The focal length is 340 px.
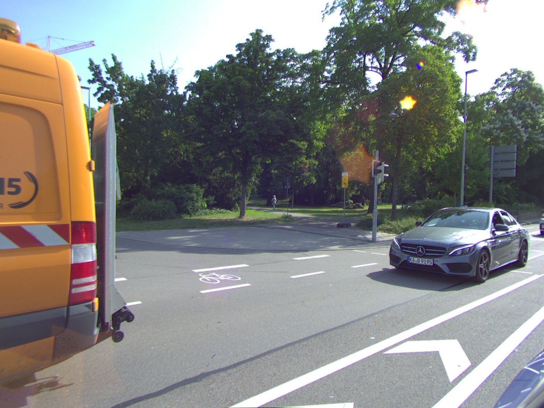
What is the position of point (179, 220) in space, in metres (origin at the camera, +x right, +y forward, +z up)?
(-5.48, 19.66, -0.91)

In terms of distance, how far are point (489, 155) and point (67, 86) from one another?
27114 mm

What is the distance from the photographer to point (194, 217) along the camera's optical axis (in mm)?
21748

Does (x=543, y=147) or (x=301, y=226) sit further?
(x=543, y=147)

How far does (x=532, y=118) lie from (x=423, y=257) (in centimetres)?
2922

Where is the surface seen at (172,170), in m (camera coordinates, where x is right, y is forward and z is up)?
(-7.89, 26.46, 2.51)

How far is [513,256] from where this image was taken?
8027mm

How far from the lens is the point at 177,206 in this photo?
2166 cm

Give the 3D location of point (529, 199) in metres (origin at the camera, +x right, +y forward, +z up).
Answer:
(26.46, 35.43, 0.45)

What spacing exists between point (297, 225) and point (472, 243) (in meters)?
12.0

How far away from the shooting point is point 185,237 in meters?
12.8

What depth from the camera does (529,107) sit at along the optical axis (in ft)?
87.8

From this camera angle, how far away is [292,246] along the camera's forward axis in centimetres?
1131

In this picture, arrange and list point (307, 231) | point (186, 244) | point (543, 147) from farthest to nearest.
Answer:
point (543, 147), point (307, 231), point (186, 244)

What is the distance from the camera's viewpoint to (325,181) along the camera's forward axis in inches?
2182

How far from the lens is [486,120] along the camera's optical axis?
29.6 m

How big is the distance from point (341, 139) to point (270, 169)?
900 inches

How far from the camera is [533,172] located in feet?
110

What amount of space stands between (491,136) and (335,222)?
630 inches

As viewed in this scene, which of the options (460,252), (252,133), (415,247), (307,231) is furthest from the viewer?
(252,133)

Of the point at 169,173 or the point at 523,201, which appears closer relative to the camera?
the point at 169,173

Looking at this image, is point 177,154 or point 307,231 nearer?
point 307,231

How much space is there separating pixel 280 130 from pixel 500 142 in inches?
708
